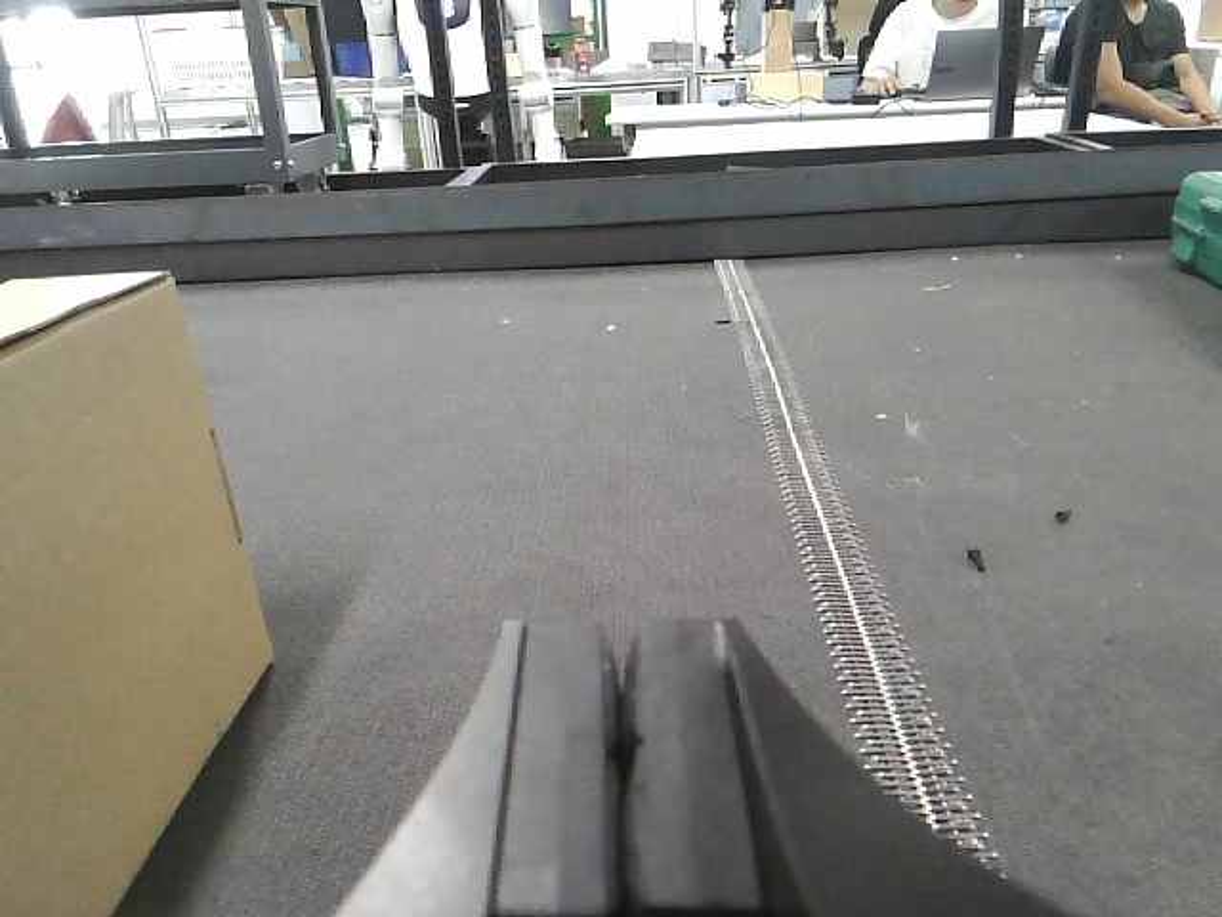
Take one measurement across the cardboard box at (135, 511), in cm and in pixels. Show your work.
Physical size ≈ 17.2 cm
Endpoints: (135, 276), (135, 874)
Size in pixels = 874 - 276 = 598 px
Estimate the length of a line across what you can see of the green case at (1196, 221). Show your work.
Physical size ≈ 8.4 cm
Endpoints: (1196, 172), (1196, 270)
Size in pixels = 270 - 172 = 98 px
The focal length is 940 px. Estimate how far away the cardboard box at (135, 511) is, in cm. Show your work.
Distance from the camera = focal length × physical size / size in pixels = 940 × 17.2 / 598 = 27.0 cm
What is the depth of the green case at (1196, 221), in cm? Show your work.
Distance from the camera = focal length × physical size / size in pixels = 940 × 8.4 / 98 = 80.6 cm
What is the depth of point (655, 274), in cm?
88.2
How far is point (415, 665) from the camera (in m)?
0.356
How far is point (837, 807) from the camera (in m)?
0.078
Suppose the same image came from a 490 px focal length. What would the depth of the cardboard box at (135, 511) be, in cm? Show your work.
Distance from the camera = focal length × physical size / size in pixels = 490 × 17.2 / 598 = 14.1 cm
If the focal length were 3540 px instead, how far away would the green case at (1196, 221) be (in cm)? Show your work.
Distance from the camera = focal length × physical size / size in pixels = 3540 × 8.4 / 98 = 303.4 cm
